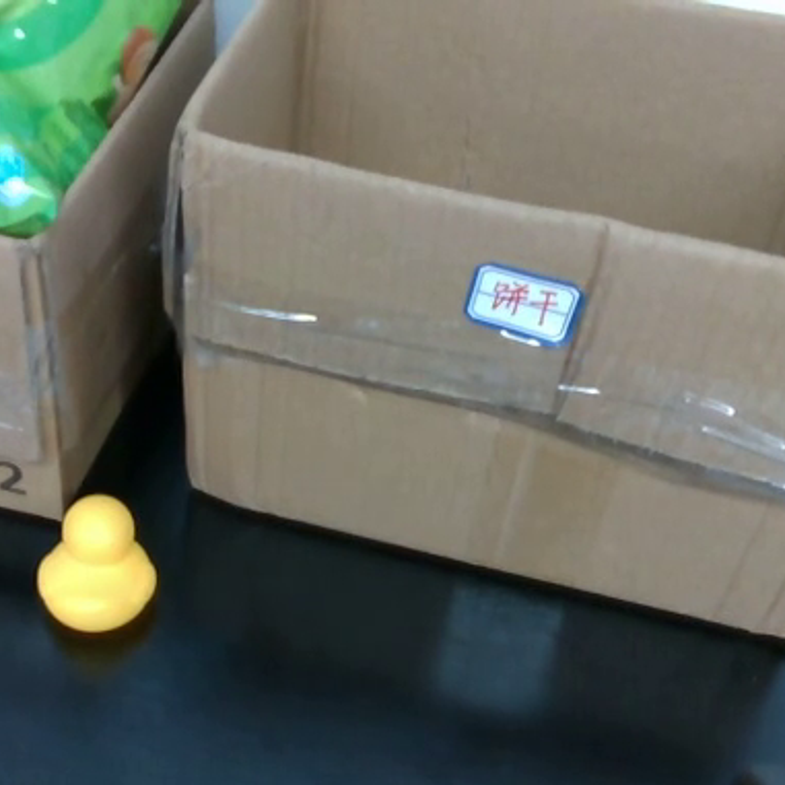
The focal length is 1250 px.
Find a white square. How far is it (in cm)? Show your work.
Pixel: (528, 308)
Endpoints: (470, 291), (575, 321)
Apparent size = sqrt((575 - 470)^2 + (321 - 291)^2) = 109 px
Actual size ≈ 3.8 cm
Distance = focal length * actual size / apparent size = 1250 * 3.8 / 109 = 43.6 cm
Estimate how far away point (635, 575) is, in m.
0.532
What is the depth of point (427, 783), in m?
0.481
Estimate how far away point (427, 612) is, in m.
0.537
